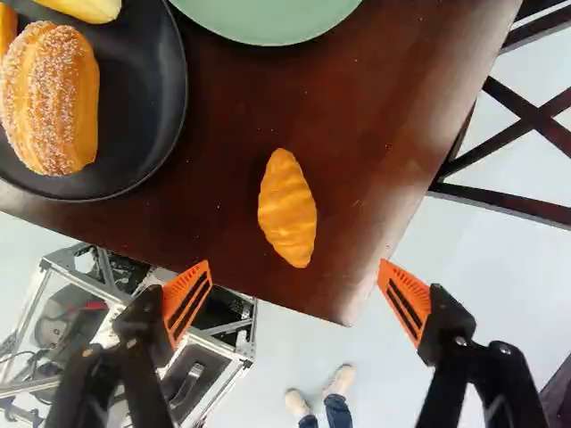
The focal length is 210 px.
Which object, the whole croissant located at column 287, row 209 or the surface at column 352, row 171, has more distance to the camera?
The surface at column 352, row 171.
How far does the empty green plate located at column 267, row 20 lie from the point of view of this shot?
Roughly 20.7 cm.
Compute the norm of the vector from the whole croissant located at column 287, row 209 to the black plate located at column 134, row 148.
Roughly 18.7 cm.
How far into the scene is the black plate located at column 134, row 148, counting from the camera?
Roughly 23.7 cm.
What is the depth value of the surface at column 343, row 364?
Roughly 126.5 cm.
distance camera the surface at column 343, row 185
Roughly 26.9 cm.
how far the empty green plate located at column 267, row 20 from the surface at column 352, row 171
Roughly 17.9 cm.
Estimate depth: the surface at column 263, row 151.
Roughly 25.3 cm.
